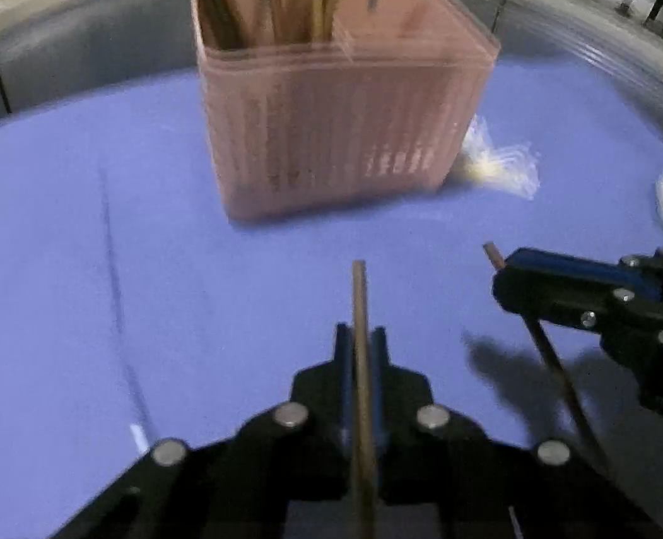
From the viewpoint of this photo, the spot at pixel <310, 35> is 7.8 in away.
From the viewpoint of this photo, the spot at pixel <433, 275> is 8.6 in away.
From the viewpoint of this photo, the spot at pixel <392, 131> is 8.0 in away.
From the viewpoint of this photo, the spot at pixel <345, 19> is 8.6 in away.
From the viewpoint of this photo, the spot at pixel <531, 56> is 22.0 in away.
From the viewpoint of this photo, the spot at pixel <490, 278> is 8.7 in away.
